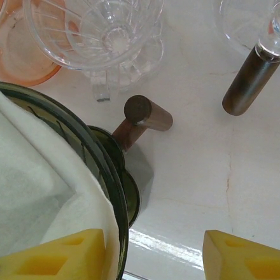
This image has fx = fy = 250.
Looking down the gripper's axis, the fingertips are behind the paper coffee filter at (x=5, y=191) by 17 mm.
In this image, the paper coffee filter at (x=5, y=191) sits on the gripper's left.
